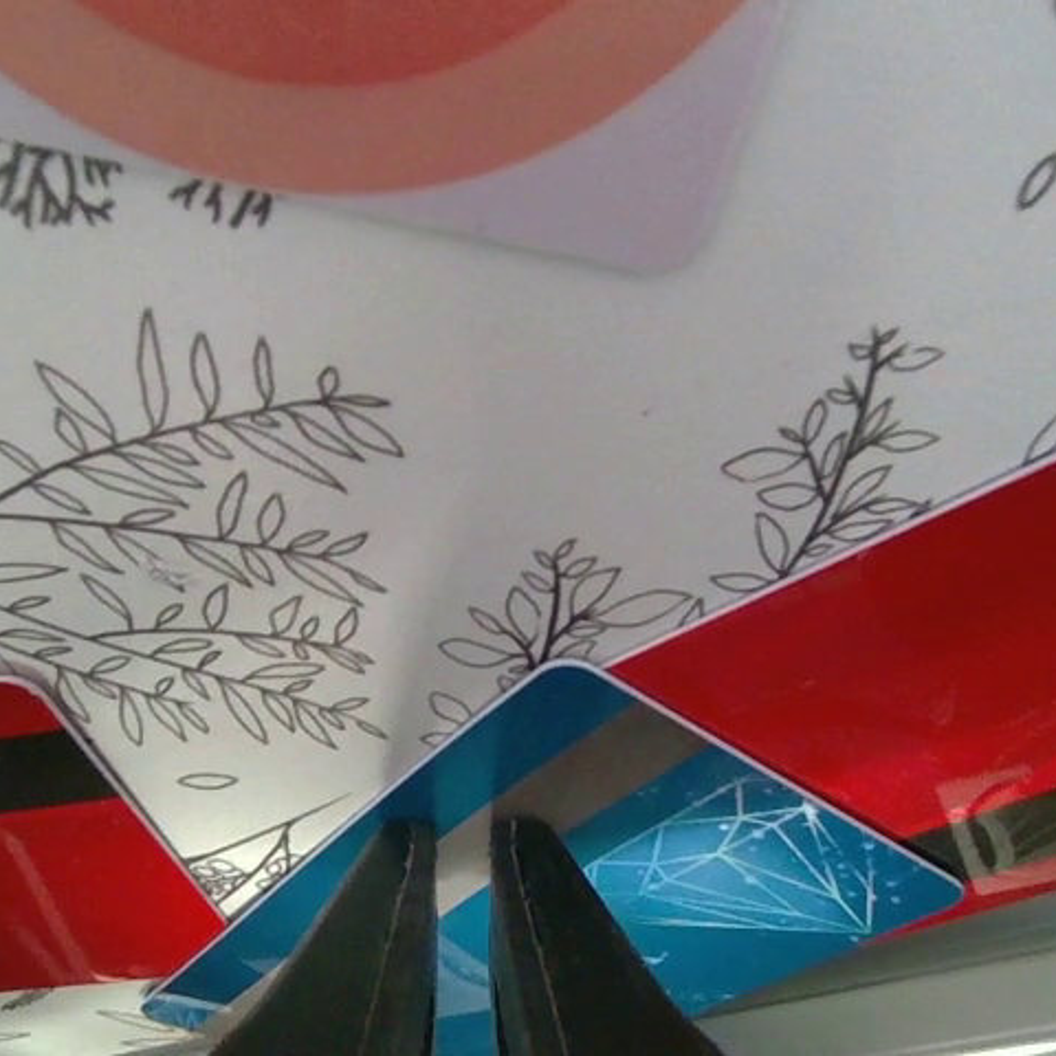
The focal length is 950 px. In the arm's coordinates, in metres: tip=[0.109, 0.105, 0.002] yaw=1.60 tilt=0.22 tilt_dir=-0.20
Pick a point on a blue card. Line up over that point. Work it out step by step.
Blue card: at (746, 881)
Where the gripper would land: (477, 859)
Gap right in the image ~ 0.027 m
Gap up in the image ~ -0.003 m
Image right, in the arm's axes = (cos(yaw), sin(yaw)) = (cos(1.60), sin(1.60)) = (-0.029, 1.000)
Image up, in the arm's axes = (-sin(yaw), cos(yaw)) = (-1.000, -0.029)
Move = gap right * image right + gap up * image up = 0.027 * (-0.029, 1.000) + (-0.003) * (-1.000, -0.029) = (0.002, 0.027) m
Target = tip + move = (0.109, 0.105) + (0.002, 0.027) = (0.111, 0.132) m
Length of the move = sqrt(0.002**2 + 0.027**2) = 0.027 m
Lined up before the move (within 0.02 m)? 0.027 >= 0.02, so no
